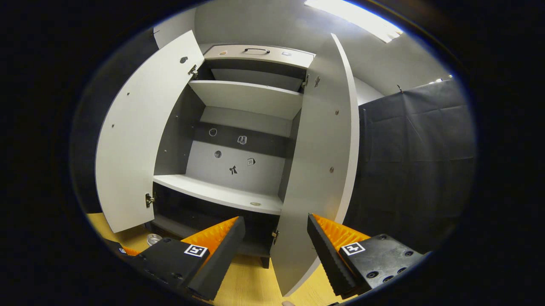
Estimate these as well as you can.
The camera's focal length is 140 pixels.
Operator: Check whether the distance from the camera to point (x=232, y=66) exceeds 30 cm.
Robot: Yes.
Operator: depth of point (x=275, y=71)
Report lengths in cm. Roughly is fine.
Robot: 50 cm.
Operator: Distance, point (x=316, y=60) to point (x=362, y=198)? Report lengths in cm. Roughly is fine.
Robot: 103 cm.
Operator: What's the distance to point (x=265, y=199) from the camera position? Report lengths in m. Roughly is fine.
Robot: 0.53 m.
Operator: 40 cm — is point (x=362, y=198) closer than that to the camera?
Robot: No.
